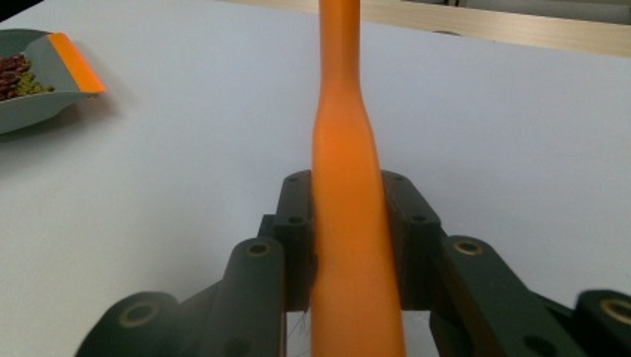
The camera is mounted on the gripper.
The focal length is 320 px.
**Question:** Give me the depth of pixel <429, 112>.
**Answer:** About 0.247 metres.

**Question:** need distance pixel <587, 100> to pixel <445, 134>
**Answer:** About 0.111 metres.

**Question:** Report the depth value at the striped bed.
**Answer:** Striped bed not visible.

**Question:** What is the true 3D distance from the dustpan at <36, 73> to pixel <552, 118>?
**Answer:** About 0.464 metres.

